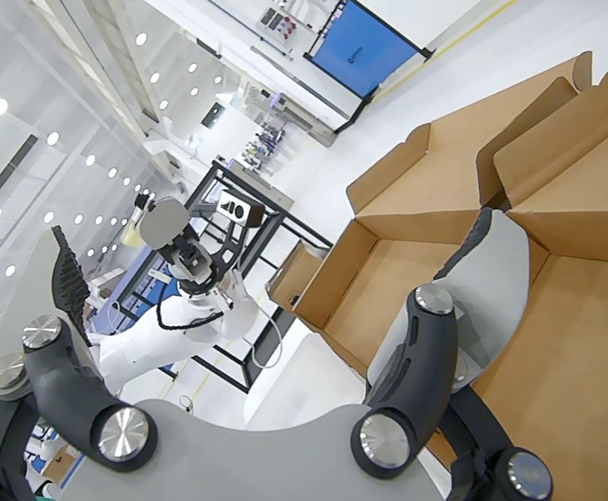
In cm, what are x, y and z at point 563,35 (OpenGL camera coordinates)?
(139.2, 112.9, -179.1)

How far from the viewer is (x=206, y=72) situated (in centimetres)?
469.4

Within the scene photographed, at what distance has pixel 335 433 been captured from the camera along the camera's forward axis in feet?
0.22

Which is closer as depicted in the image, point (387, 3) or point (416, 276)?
point (416, 276)

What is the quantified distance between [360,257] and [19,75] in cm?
406.5

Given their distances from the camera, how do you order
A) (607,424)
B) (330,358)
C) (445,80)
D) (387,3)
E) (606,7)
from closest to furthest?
(607,424) → (330,358) → (606,7) → (445,80) → (387,3)

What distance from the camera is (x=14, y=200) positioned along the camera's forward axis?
389.8cm

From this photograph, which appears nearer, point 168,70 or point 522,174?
point 522,174

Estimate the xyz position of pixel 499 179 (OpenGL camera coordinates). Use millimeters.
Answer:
(206, 74, -387)

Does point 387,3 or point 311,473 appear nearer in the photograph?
point 311,473

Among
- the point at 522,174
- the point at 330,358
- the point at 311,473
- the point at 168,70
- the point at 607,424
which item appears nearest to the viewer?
the point at 311,473

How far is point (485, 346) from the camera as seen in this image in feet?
0.28

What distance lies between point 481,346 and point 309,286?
1.866 ft

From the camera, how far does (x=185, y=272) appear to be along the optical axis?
0.45 meters

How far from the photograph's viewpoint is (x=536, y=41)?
2002 millimetres

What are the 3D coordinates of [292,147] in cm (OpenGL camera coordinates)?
(-20.5, 137.3, -471.5)

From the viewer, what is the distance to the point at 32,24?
9.033 feet

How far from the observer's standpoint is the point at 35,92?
3274 millimetres

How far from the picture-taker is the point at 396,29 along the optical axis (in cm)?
369.6

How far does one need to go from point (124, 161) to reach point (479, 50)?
4735mm

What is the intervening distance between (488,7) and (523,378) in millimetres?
3766

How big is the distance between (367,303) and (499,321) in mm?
535

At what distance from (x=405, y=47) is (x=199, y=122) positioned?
2.91 metres
